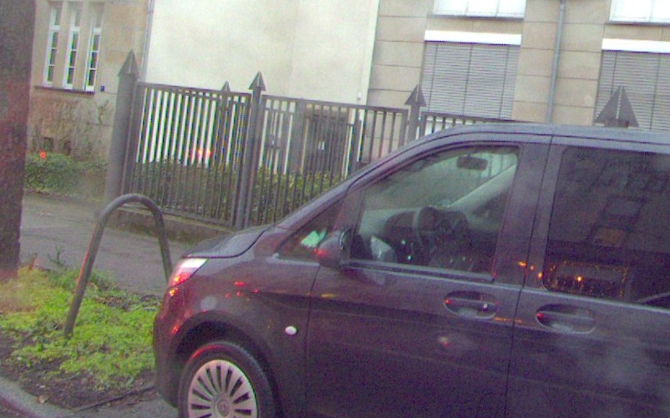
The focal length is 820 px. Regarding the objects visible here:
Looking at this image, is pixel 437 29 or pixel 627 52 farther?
pixel 437 29

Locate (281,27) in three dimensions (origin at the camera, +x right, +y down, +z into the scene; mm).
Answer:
(-1536, -5315, 25659)

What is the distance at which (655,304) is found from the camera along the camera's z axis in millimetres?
2810

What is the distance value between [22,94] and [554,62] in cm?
995

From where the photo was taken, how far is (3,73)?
706 centimetres

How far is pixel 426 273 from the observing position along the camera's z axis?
3.54 meters

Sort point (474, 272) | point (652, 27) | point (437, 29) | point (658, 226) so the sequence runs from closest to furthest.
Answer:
point (658, 226)
point (474, 272)
point (652, 27)
point (437, 29)

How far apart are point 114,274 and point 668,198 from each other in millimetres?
5763

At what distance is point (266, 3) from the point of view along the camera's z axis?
25.1 m

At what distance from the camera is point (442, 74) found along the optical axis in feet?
53.0

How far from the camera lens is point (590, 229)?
3.10m

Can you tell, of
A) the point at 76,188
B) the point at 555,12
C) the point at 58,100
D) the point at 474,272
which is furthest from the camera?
the point at 58,100

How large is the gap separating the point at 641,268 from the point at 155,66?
20493 millimetres

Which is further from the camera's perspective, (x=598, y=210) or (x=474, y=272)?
(x=474, y=272)

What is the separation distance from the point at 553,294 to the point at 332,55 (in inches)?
894

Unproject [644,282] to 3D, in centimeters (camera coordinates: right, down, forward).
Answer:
(114, 27, 292)

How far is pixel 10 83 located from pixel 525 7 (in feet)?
34.6

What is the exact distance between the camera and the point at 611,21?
14094mm

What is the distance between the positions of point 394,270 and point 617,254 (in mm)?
1048

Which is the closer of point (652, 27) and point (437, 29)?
point (652, 27)

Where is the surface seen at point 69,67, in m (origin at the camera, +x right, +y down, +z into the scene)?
(-6.82, -3.62, 23.44)

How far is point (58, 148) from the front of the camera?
71.7 feet

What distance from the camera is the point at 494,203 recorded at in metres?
5.13
